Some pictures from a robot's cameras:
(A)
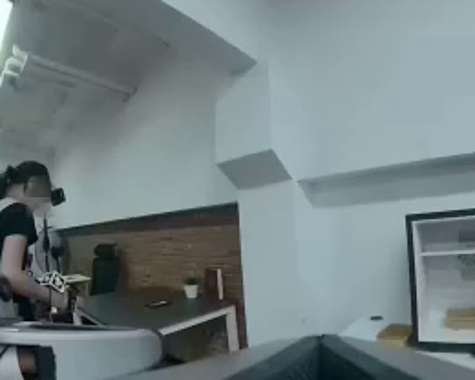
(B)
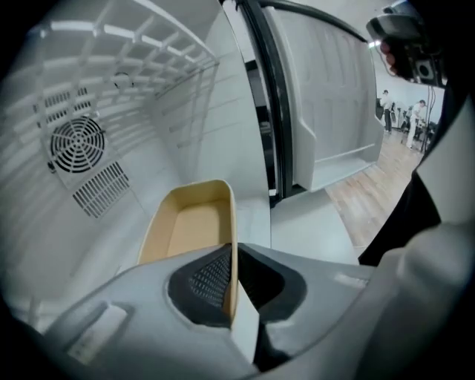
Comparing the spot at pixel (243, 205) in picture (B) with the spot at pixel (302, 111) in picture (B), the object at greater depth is the spot at pixel (243, 205) in picture (B).
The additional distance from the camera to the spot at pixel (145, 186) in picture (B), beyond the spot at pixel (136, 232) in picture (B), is 3 cm.
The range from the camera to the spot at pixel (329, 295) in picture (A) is 141 cm.
